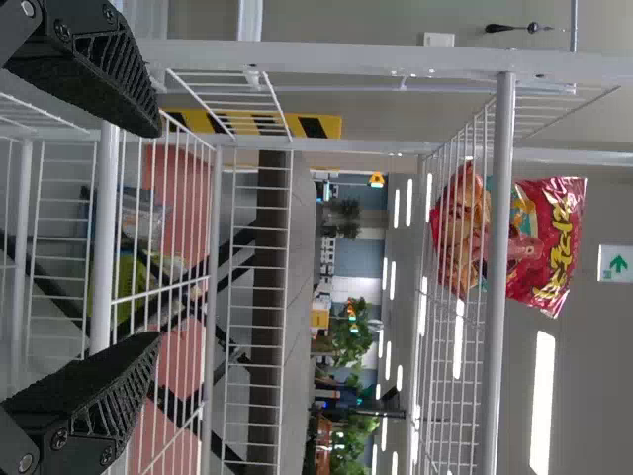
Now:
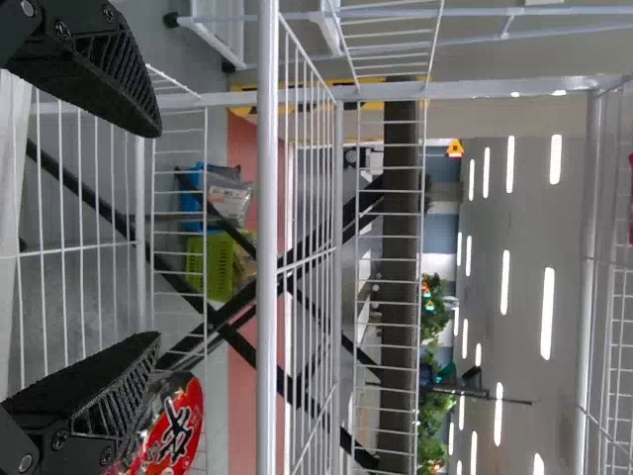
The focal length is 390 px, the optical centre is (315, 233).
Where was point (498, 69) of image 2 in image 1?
[404, 115]
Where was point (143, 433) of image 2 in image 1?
hidden
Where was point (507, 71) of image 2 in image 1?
[412, 117]
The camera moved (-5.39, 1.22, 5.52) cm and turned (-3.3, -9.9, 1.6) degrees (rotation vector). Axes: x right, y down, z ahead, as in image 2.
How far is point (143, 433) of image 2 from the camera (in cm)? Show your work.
Same point in image 1: hidden, so can't triangulate
Depth ≈ 37.8 cm
